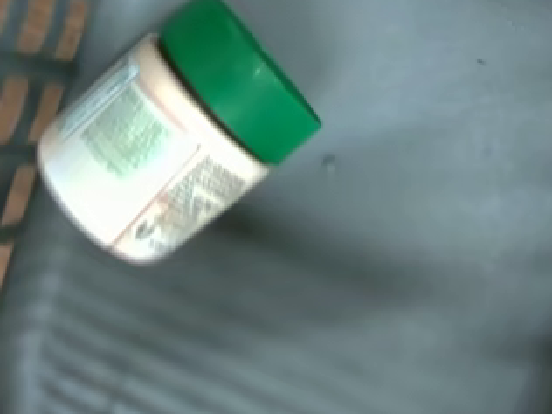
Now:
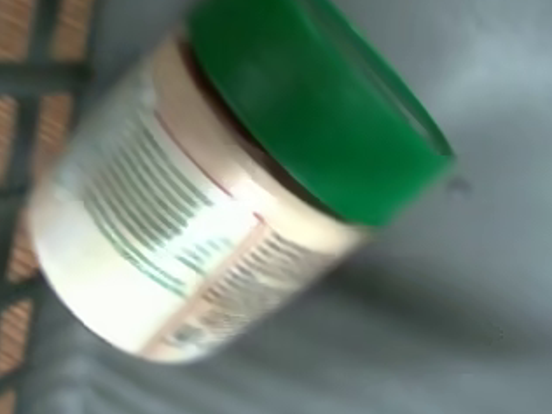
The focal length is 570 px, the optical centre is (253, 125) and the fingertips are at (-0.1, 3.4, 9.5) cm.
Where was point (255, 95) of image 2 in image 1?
[202, 72]
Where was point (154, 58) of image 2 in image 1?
[136, 50]
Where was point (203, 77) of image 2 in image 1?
[169, 60]
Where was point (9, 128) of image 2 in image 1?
[22, 102]
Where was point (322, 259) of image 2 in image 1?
[237, 184]
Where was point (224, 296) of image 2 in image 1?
[174, 200]
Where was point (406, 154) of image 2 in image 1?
[294, 118]
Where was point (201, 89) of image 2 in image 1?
[167, 67]
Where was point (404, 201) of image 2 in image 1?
[292, 149]
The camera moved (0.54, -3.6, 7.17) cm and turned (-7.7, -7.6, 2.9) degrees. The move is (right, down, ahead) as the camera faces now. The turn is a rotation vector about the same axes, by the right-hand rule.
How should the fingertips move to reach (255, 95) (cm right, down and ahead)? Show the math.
In image 1: (202, 72)
Lens distortion: small
Corrected for the turn = (202, 72) rotated by (7.7, 7.6, -2.9) degrees = (273, -6)
Shift in y = -6 - 95 = -101 px
Pixels from centre = -6 - 125 = -131 px
Depth = (focal length * move down - pixels from centre * move ahead) / shift = (570 * (-3.6) - (-131) * 7.17) / (-101) = (-2052 - (-939.27)) / (-101) = -1112.73 / (-101) = 11.0 cm
Right of the camera = (x - centre x) * depth / focal length = (255 - 253) * 11.0 / 570 = 0.0 cm
Down from the camera = (y - centre y) * depth / focal length = (95 - 125) * 11.0 / 570 = -0.6 cm
From the fingertips = (right, down, depth) - fingertips = (0.0, -0.6, 11.0) - (-0.1, 3.4, 9.5) = (0.1, -4.0, 1.5) cm
Is that point where the fingertips would close? no
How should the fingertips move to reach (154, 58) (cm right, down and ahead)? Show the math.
In image 1: (136, 50)
Lens distortion: small
Corrected for the turn = (136, 50) rotated by (7.7, 7.6, -2.9) degrees = (206, -23)
Shift in y = -23 - 58 = -81 px
Pixels from centre = -23 - 125 = -148 px
Depth = (focal length * move down - pixels from centre * move ahead) / shift = (570 * (-3.6) - (-148) * 7.17) / (-81) = (-2052 - (-1061.16)) / (-81) = -990.84 / (-81) = 12.2 cm
Right of the camera = (x - centre x) * depth / focal length = (154 - 253) * 12.2 / 570 = -2.1 cm
Down from the camera = (y - centre y) * depth / focal length = (58 - 125) * 12.2 / 570 = -1.4 cm
From the fingertips = (right, down, depth) - fingertips = (-2.1, -1.4, 12.2) - (-0.1, 3.4, 9.5) = (-2.0, -4.8, 2.7) cm
Is that point where the fingertips would close? no
